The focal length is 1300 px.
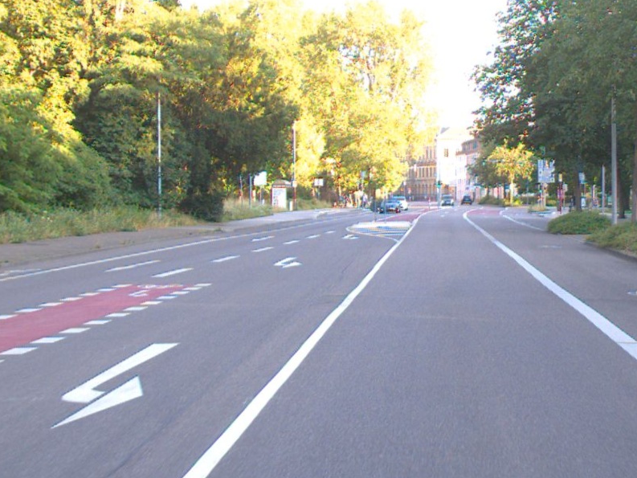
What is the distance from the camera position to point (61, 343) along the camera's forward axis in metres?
14.0

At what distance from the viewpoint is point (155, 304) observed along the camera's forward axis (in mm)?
18840

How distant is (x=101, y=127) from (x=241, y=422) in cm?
5750

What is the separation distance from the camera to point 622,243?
3690cm

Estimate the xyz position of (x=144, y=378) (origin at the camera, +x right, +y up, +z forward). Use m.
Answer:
(-1.41, -1.09, 10.90)

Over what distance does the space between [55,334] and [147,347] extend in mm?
2020

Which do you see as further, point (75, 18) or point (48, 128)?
point (75, 18)

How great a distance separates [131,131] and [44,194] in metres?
16.7

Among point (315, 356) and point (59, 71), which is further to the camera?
point (59, 71)

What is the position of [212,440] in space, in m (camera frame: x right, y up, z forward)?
(-0.64, -1.18, 8.16)

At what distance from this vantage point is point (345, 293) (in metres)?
19.9

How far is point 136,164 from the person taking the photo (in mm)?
65994

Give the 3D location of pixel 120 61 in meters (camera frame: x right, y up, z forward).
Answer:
(-9.66, 8.29, 64.87)

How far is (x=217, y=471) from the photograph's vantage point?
283 inches

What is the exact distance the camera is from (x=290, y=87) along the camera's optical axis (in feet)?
245

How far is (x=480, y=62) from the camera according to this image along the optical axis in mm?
62007

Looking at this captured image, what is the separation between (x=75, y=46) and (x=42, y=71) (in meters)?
7.73

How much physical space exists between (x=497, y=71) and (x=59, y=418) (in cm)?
5404

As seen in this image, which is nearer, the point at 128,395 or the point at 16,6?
the point at 128,395

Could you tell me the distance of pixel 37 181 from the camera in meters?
50.9

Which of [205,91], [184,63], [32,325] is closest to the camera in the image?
[32,325]

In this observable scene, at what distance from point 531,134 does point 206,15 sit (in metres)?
17.0

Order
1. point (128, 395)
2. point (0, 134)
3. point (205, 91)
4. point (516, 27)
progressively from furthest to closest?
point (205, 91)
point (516, 27)
point (0, 134)
point (128, 395)
